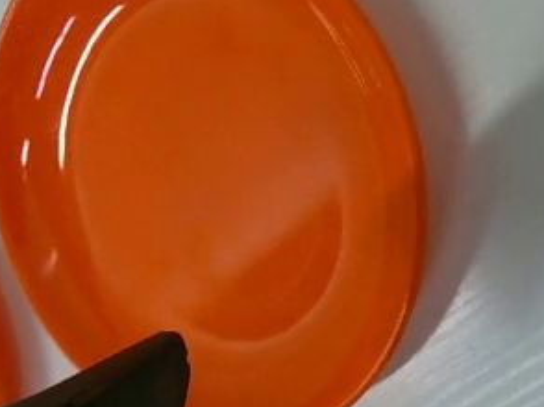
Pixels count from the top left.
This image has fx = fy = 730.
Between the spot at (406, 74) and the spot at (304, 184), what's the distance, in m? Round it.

0.04

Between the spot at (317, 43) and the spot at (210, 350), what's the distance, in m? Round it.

0.10

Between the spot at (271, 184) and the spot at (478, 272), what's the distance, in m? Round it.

0.06

